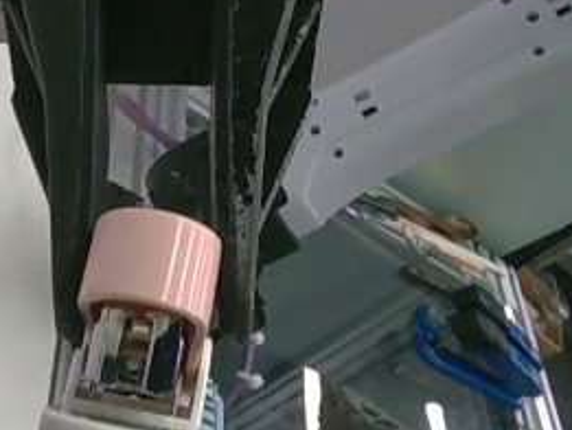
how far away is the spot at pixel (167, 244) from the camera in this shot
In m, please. 0.132 meters
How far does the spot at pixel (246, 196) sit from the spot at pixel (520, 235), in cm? 96.9 centimeters
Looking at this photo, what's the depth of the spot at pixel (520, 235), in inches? 42.2 inches
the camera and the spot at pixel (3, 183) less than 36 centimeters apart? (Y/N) N
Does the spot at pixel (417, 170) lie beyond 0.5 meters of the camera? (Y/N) Y
